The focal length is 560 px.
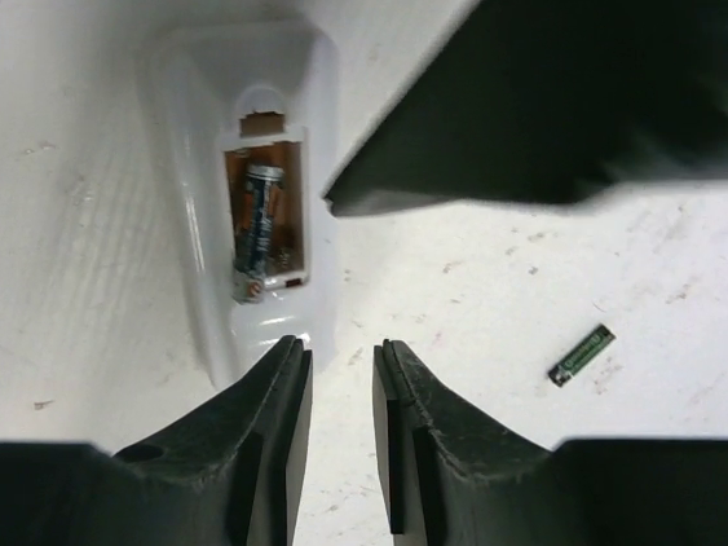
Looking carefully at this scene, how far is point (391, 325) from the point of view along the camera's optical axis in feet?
0.82

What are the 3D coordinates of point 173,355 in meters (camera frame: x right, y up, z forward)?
(-0.072, -0.031, 0.211)

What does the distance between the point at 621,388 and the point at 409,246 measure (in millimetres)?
237

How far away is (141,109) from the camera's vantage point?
0.15 m

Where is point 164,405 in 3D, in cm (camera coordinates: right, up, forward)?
(-8.1, -5.4, 22.5)

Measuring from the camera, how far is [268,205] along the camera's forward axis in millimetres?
163

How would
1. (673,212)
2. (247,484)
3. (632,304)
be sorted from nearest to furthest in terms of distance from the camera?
(247,484)
(673,212)
(632,304)

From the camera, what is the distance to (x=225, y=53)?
14.2cm

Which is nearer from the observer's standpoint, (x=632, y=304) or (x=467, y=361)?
(x=467, y=361)

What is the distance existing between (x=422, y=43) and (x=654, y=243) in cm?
18.4

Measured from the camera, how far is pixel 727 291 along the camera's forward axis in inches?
13.98

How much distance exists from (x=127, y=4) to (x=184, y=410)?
0.513ft

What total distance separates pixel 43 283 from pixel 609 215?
23.4cm

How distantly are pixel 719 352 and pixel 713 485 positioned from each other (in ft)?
1.47

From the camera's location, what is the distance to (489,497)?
0.05 m

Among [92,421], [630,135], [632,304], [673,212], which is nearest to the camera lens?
[630,135]

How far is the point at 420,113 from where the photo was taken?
0.07 meters

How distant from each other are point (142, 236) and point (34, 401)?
0.08 meters

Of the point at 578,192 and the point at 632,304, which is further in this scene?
the point at 632,304

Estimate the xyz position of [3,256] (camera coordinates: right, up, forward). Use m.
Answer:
(-0.107, 0.005, 0.162)

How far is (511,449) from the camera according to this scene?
7.5 centimetres

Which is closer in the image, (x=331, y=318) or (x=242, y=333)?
(x=242, y=333)

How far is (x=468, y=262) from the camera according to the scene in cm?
24.4
